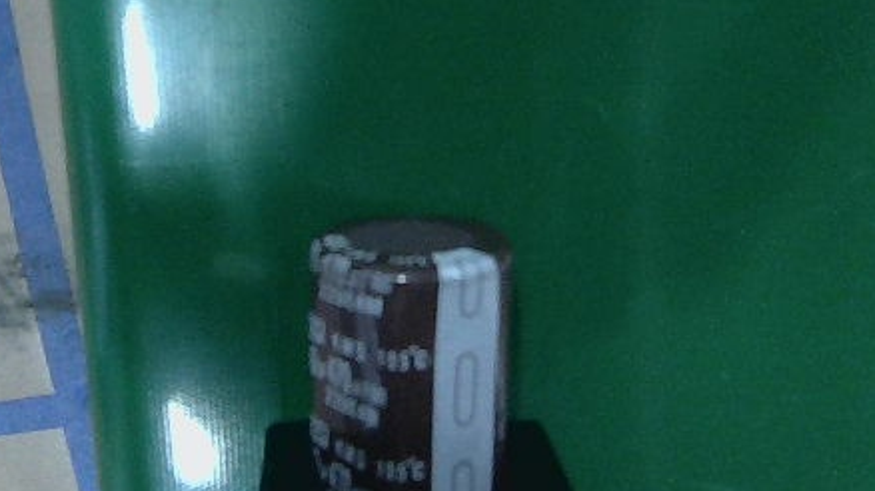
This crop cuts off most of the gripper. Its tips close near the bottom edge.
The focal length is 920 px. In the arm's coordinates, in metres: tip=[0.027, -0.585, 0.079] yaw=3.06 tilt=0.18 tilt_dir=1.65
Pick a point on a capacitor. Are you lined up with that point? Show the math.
Capacitor: at (406, 414)
Spot straight below the gripper: (402, 478)
Error right in the image ≈ -0.002 m
Error up in the image ≈ 0.027 m
Image right, in the arm's axes = (cos(yaw), sin(yaw)) = (cos(3.06), sin(3.06)) = (-0.997, 0.082)
Image up, in the arm's axes = (-sin(yaw), cos(yaw)) = (-0.082, -0.997)
Move = error right × image right + error up × image up = -0.002 × (-0.997, 0.082) + 0.027 × (-0.082, -0.997) = (0.000, -0.027) m
Target = tip + move = (0.027, -0.585) + (0.000, -0.027) = (0.027, -0.612) m
Distance to move = √(0.000² + (-0.027)²) = 0.027 m
Lined up (within 0.02 m)? 0.027 ≥ 0.02, so no
